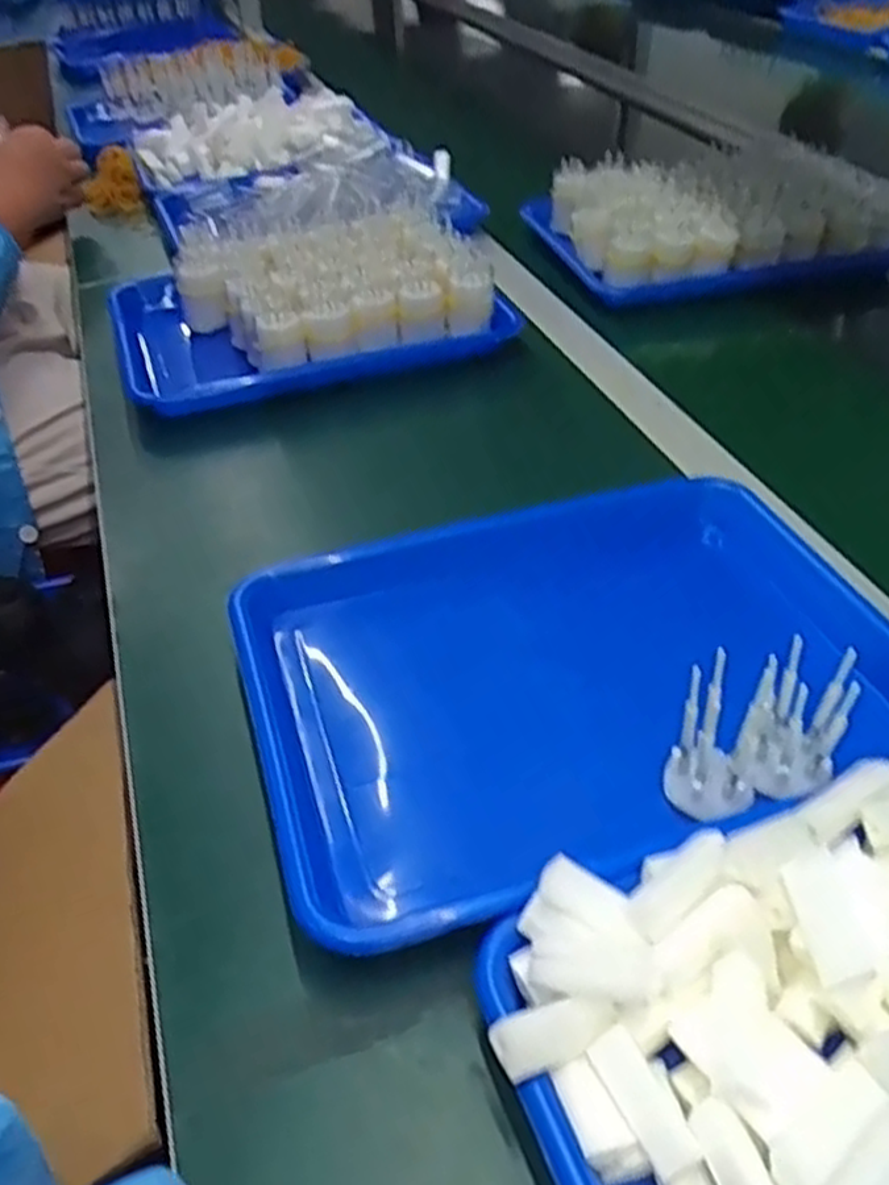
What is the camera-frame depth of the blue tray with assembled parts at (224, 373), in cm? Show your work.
Edges: (123, 386), (513, 306)
Real size across the view ≈ 35.4 cm
Size in the image = √((513 − 123)² + (386 − 306)²) = 398 px
Focal length ≈ 910 px
Depth = focal length × real size ÷ size in the image = 910 × 35.4 ÷ 398 = 80.9 cm
